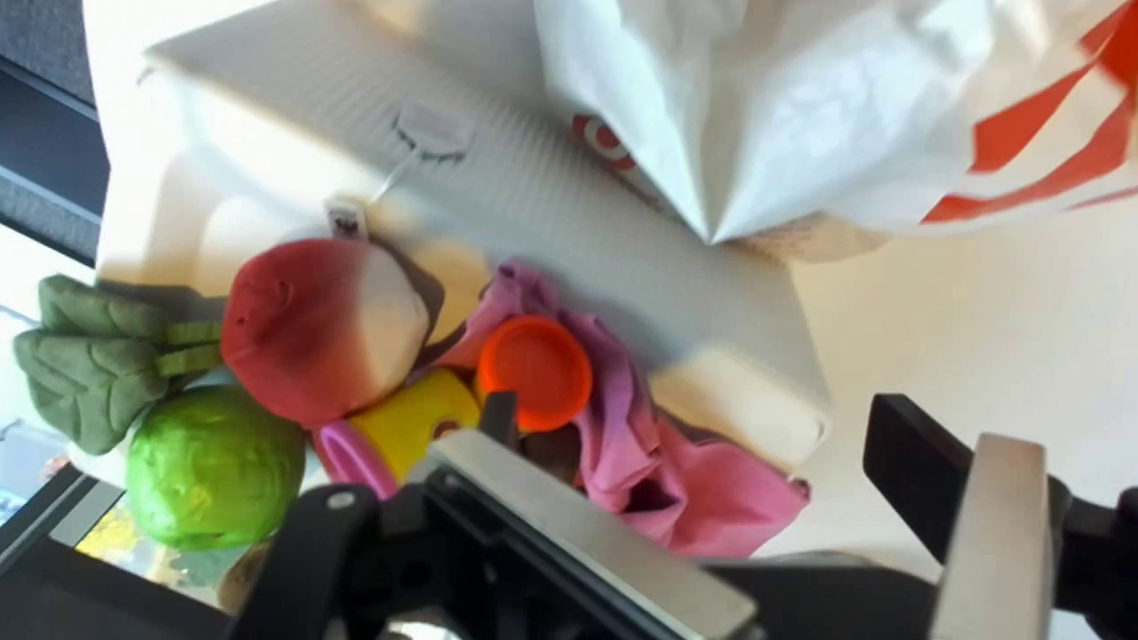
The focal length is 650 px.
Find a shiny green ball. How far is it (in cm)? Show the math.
Location: (215, 456)
Edges: (215, 387), (215, 548)
Size in pixels = 548 - 387 = 161 px
True size ≈ 7.5 cm
Depth = focal length × true size / size in pixels = 650 × 7.5 / 161 = 30.3 cm
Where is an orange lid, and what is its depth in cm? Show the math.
Location: (531, 361)
Edges: (492, 333), (578, 412)
Size in pixels = √((578 - 492)² + (412 - 333)²) = 117 px
True size ≈ 5.2 cm
Depth = focal length × true size / size in pixels = 650 × 5.2 / 117 = 28.9 cm
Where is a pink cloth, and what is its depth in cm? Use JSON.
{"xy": [701, 496], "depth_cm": 33.5}
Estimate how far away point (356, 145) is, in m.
0.278
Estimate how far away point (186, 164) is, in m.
0.283
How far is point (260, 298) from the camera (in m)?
0.249
